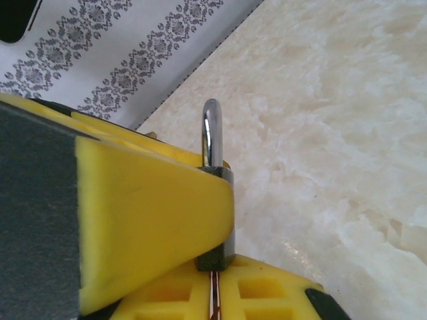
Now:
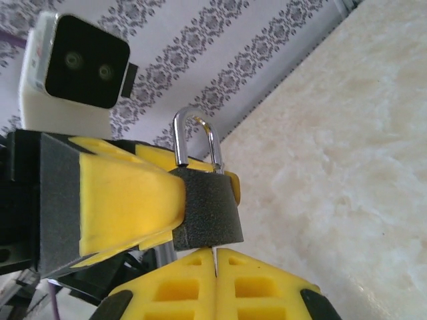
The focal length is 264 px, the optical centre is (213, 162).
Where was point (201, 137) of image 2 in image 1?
[131, 107]
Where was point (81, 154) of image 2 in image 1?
moved
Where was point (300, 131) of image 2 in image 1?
[235, 98]
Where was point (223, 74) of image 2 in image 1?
[153, 36]
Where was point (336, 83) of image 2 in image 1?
[270, 49]
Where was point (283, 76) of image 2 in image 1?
[217, 43]
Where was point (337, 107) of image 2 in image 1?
[272, 73]
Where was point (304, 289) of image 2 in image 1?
on the gripper
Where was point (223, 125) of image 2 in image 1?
[155, 94]
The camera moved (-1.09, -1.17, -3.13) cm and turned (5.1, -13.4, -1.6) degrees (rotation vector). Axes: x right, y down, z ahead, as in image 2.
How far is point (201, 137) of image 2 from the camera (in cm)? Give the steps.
In image 1: (131, 107)
Lens distortion: small
With the camera's turn undone = (131, 107) rotated by (-5.1, 13.4, 1.6) degrees = (197, 132)
Parallax in y = 132 - 137 = -5 px, too small to triangulate
Estimated depth ≈ 71.9 cm
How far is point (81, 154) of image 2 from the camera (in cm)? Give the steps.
In image 1: it moved, so can't triangulate
Estimated depth ≈ 9.0 cm
